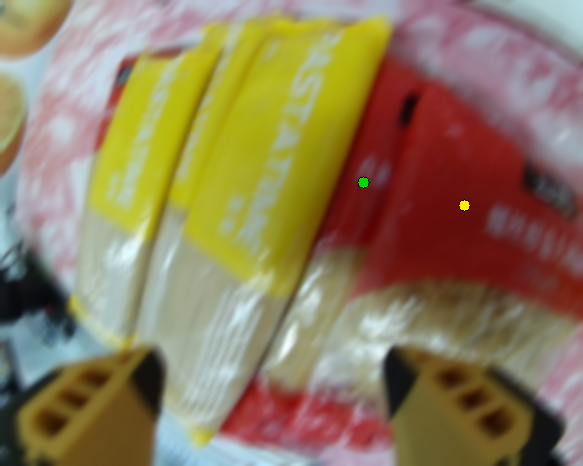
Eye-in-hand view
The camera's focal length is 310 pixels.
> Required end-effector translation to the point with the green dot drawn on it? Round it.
4 cm right, 3 cm up and 8 cm forward
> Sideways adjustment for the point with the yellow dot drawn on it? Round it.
8 cm right
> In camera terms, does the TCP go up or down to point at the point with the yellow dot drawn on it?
up
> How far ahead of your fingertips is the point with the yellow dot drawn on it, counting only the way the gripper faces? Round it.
5 cm
